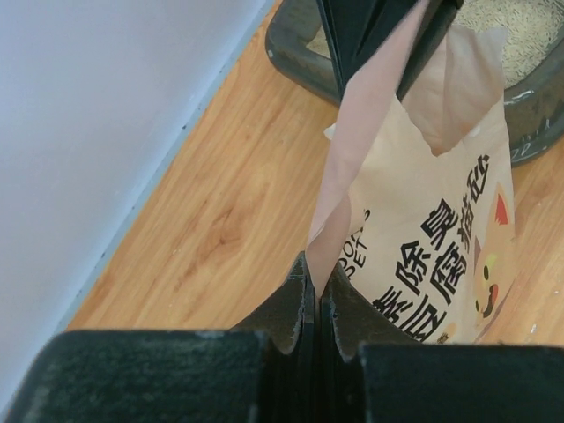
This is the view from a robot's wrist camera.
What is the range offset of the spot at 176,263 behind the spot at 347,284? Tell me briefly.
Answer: Just about 16.1 in.
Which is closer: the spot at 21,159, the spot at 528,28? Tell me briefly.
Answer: The spot at 528,28, by the look of it.
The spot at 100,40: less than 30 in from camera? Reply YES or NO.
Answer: YES.
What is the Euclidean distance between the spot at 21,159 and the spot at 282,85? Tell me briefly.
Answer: About 12.7 in, straight-line.
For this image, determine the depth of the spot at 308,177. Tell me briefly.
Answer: Roughly 18.1 in.
